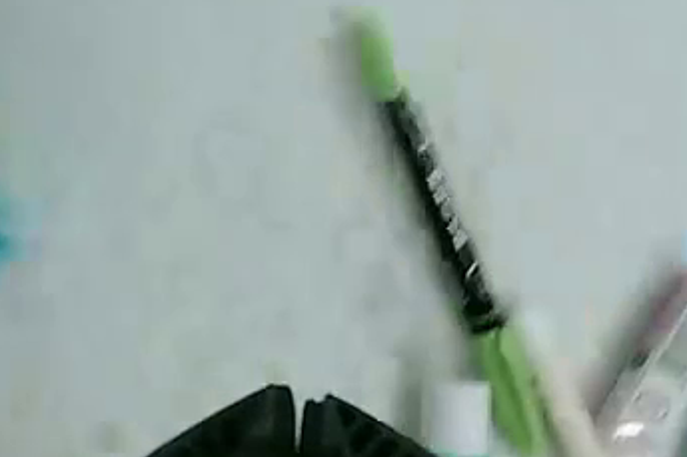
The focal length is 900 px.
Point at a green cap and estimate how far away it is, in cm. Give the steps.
Pixel: (504, 362)
Opposite edges: (495, 330), (532, 454)
Apparent size = √((532 - 495)² + (454 - 330)²) = 129 px
Actual size ≈ 4.0 cm
Distance = focal length · actual size / apparent size = 900 · 4.0 / 129 = 27.9 cm
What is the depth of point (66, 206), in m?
0.28
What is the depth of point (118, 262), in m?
0.28
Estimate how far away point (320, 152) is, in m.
0.28
